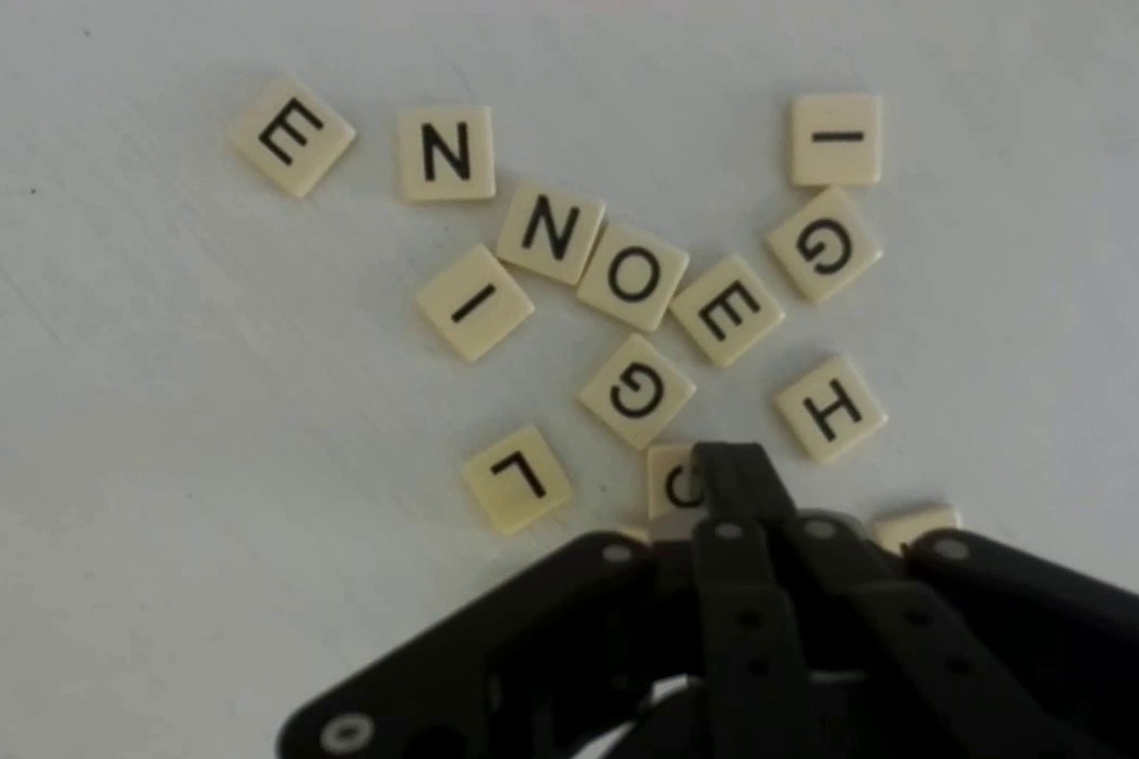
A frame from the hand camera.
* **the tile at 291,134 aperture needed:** 1.9 cm
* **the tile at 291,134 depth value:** 16.0 cm
